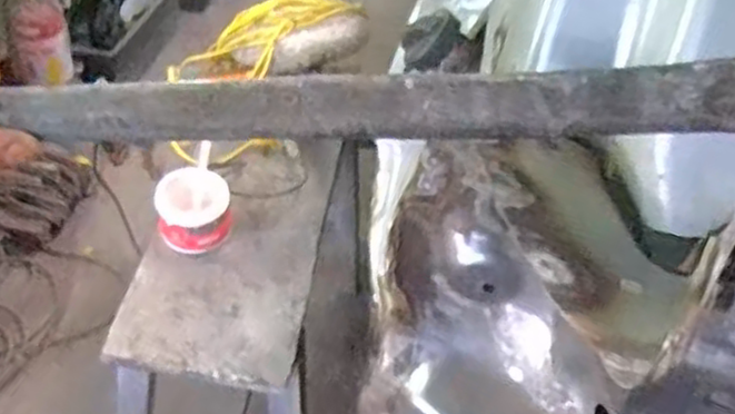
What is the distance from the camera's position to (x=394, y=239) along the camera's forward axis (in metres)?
0.55

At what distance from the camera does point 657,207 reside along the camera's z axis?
0.41 meters

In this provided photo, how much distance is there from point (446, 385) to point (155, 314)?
2.098 feet

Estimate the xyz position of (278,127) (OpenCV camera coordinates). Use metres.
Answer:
(-0.041, -0.037, 0.365)

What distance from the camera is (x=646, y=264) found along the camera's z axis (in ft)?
1.21

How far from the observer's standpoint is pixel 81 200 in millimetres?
1971

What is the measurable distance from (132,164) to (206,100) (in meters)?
1.87

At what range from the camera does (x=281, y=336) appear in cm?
104.9

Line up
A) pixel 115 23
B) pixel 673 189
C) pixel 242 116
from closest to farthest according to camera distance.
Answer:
pixel 242 116, pixel 673 189, pixel 115 23

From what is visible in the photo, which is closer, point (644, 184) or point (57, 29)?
point (644, 184)

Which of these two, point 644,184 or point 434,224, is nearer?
point 644,184

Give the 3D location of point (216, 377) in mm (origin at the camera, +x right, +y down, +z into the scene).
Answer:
(-190, 214, 996)

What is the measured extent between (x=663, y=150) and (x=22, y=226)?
5.790ft

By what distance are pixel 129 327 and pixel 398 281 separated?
2.048 ft

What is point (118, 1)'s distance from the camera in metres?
2.31

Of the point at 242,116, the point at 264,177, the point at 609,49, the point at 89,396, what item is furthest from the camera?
the point at 89,396

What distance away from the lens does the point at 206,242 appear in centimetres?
113.4

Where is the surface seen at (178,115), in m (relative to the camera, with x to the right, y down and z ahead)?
(-0.087, -0.042, 0.361)

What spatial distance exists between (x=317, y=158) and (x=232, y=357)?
16.41 inches

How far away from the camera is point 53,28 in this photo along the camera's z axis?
203.4cm

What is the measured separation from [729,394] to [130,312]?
843 mm

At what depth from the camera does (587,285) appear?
0.35 meters
